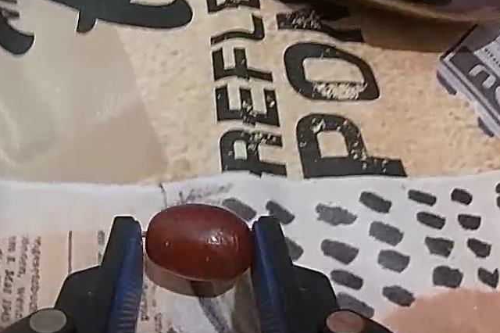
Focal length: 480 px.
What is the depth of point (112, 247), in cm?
10.2
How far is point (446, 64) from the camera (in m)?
0.20
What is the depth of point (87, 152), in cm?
15.5
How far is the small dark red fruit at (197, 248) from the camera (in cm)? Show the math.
Physical size ≈ 1.9 cm
Edge pixels: (191, 279), (207, 205)
Apparent size = sqrt((207 - 191)^2 + (279 - 205)^2) = 76 px
Depth = focal length * physical size / apparent size = 480 * 1.9 / 76 = 12.0 cm
